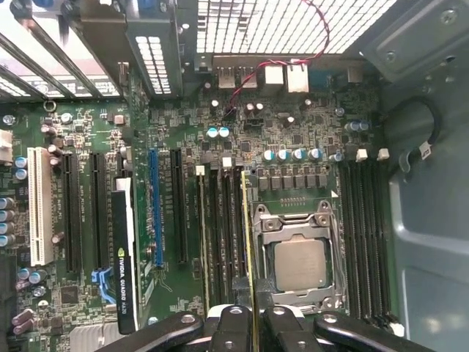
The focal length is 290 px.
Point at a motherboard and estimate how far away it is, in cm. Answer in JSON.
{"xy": [143, 208], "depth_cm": 18.3}
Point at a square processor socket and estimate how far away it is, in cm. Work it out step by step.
Position in the image: (300, 258)
Endpoints: (274, 264), (325, 261)
Apparent span = sqrt((325 - 274)^2 + (264 - 261)^2) = 51 px
Actual span ≈ 4.4 cm
Distance from the camera = focal length * actual span / apparent span = 290 * 4.4 / 51 = 25.0 cm
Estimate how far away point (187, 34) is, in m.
0.178
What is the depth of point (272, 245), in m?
0.239
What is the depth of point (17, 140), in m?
0.220
